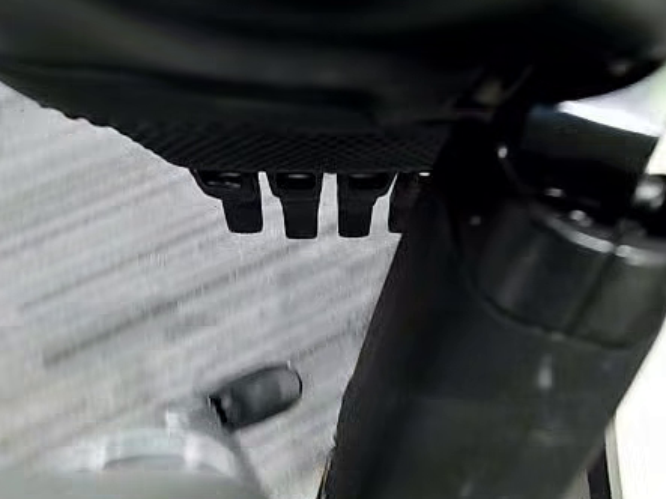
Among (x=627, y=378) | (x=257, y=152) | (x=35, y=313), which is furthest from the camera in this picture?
(x=35, y=313)

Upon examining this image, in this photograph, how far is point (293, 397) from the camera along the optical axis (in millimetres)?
593

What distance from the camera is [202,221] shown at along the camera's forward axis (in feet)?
2.068

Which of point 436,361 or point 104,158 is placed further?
point 104,158

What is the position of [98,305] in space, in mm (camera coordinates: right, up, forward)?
(-300, -74, 583)

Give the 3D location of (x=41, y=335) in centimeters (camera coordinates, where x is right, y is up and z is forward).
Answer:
(-36.4, -10.9, 56.5)

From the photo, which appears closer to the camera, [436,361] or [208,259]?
[436,361]

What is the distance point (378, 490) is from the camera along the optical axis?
0.202ft

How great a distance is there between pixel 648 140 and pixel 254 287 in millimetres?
593

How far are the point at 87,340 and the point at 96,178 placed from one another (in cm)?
21.5

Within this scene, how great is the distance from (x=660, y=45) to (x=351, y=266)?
60.6 centimetres

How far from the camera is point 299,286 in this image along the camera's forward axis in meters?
0.632

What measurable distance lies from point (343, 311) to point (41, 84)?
1.925 feet

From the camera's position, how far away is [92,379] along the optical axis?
1.842ft

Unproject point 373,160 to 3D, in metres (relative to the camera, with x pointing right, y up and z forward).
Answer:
(0.007, 0.015, 0.080)

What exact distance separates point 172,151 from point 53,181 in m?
0.631

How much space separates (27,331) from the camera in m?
0.563

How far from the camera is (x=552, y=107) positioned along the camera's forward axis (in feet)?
0.163

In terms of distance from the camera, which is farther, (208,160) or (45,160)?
(45,160)

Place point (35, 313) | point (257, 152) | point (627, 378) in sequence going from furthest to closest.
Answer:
point (35, 313) → point (257, 152) → point (627, 378)

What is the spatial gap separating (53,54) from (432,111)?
0.044 metres

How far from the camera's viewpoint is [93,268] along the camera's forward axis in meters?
0.593

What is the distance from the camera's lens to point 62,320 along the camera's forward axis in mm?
572
